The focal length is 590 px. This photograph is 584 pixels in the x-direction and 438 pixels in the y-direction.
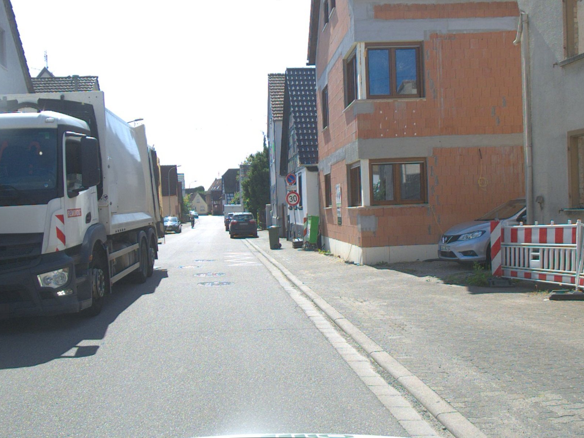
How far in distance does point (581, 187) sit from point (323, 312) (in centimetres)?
528

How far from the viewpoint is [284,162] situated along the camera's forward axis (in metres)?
31.0

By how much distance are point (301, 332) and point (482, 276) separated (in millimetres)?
5130

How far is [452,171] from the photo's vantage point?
16035 mm

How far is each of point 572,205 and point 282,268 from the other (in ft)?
25.9

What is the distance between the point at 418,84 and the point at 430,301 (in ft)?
26.5

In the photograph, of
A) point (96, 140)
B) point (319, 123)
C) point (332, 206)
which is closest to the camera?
point (96, 140)

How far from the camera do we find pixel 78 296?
840cm

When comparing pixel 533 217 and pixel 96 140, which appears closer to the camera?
pixel 96 140

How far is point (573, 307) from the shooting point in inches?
338

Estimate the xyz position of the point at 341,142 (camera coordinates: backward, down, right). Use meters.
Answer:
(-18.31, -2.26, 1.53)

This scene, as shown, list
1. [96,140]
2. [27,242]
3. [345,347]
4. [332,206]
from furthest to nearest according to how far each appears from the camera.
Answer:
1. [332,206]
2. [96,140]
3. [27,242]
4. [345,347]

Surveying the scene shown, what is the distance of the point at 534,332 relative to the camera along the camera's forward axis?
7007 mm

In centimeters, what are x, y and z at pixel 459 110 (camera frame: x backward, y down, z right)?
(-1607, -281, 453)

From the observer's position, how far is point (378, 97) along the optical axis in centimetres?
1605

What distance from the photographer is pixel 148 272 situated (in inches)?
546

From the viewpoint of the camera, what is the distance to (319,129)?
23.4 meters

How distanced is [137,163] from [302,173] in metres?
13.0

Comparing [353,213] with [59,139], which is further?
[353,213]

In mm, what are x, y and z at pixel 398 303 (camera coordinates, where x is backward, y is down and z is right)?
(-9654, 1307, 1724)

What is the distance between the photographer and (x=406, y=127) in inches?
626

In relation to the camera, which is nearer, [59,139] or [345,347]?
[345,347]

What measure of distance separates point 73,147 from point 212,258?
12.2 meters
